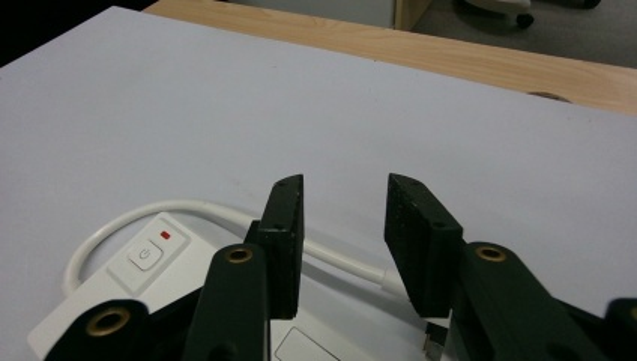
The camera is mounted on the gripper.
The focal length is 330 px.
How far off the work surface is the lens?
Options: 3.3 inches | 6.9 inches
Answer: 6.9 inches
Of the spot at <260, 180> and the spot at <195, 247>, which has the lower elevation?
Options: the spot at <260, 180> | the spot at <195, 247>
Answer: the spot at <260, 180>
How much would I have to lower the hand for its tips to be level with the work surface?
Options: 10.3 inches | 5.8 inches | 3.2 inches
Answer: 3.2 inches
